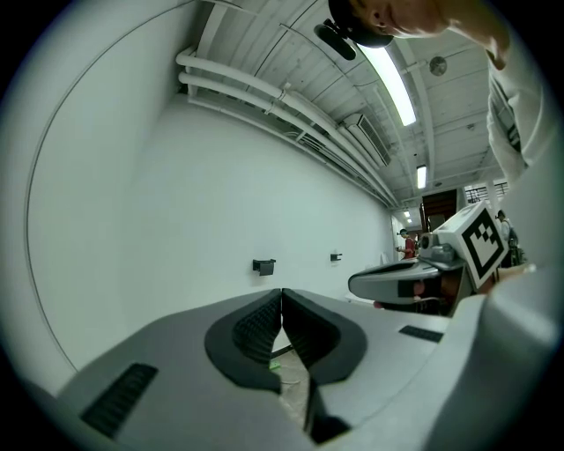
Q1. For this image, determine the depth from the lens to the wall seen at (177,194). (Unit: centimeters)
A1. 83.8

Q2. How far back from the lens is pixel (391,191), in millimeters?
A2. 3288

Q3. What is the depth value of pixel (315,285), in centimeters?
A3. 149.9

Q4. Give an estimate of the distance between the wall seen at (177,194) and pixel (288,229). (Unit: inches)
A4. 41.3

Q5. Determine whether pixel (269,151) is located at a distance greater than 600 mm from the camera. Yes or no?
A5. yes

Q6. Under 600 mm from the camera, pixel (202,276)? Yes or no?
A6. no

